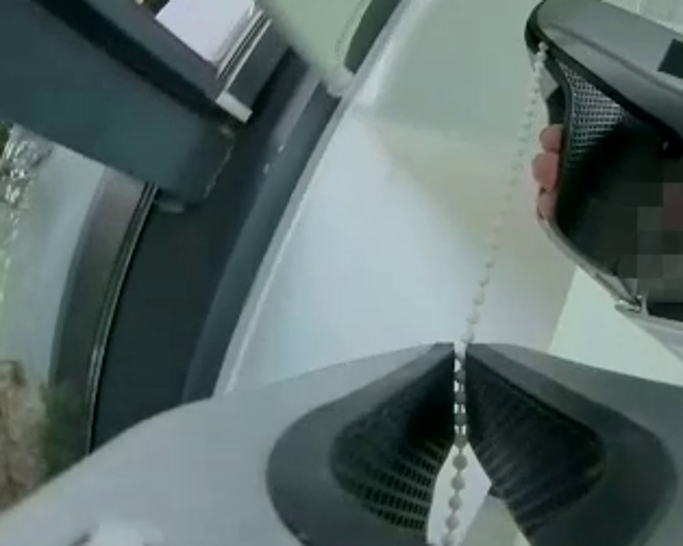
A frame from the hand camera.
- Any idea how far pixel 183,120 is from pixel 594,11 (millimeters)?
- That's roughly 266mm.
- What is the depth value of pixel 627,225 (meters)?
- It's about 0.117m away.
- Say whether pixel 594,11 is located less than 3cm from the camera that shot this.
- Nope.
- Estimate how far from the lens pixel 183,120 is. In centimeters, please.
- Its depth is about 22.9cm.
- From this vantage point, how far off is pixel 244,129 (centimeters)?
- Its depth is about 26.7cm.
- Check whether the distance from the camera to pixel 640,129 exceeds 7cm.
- Yep.
